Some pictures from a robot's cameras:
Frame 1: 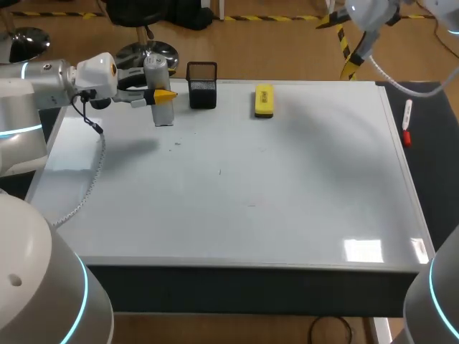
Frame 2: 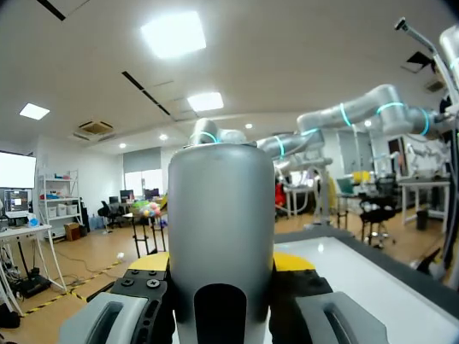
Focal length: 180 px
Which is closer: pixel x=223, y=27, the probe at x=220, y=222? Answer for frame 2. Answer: The probe at x=220, y=222 is closest.
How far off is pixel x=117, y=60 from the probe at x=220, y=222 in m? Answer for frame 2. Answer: Around 2.48 m.
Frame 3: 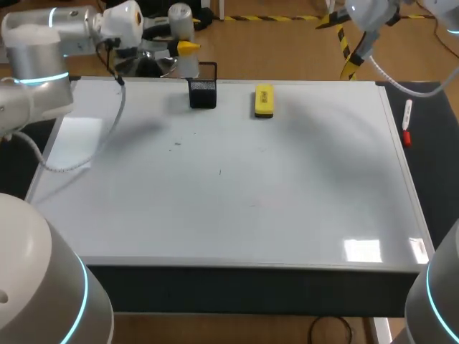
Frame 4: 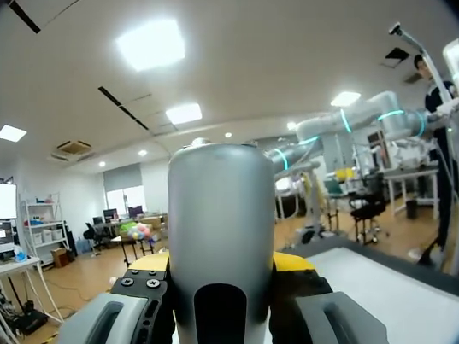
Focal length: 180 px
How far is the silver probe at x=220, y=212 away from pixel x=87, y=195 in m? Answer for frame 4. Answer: ~5.87 m
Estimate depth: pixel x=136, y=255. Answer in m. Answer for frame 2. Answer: 2.40 m from the camera.
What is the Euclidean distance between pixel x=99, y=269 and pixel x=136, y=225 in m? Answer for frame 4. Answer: Best guess: 1.82 m.
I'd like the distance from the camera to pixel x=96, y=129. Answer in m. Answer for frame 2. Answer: Close to 3.36 m.
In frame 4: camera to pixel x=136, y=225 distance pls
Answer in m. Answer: Around 1.92 m.
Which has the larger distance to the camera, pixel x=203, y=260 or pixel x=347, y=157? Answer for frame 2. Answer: Pixel x=347, y=157 is further away.
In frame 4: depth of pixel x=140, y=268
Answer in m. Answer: It's 0.08 m away.
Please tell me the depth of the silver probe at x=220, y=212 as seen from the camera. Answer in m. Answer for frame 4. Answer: About 0.07 m.
